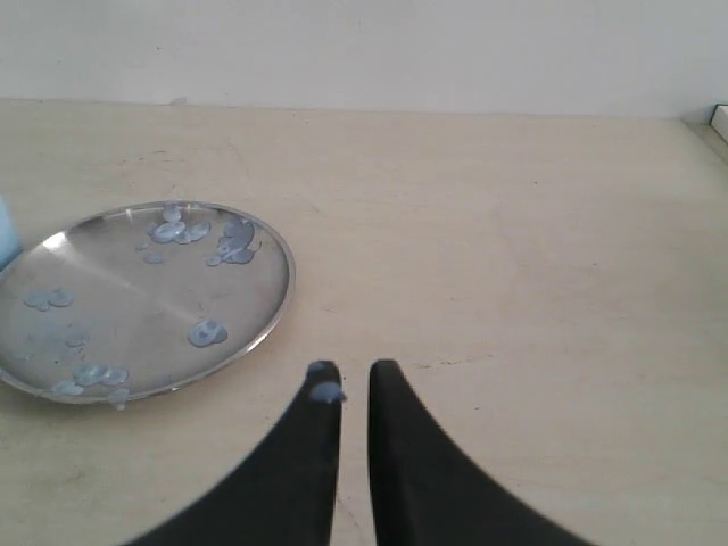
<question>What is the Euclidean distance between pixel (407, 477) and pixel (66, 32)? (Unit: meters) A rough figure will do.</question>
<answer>0.68 m</answer>
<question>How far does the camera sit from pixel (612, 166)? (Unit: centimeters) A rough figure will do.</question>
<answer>56 cm</answer>
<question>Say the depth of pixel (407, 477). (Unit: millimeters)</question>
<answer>72 mm</answer>
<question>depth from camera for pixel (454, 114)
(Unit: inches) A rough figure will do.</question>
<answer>26 in</answer>
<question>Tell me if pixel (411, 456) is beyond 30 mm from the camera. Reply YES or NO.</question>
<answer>YES</answer>
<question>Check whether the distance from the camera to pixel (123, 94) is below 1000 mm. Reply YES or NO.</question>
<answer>YES</answer>
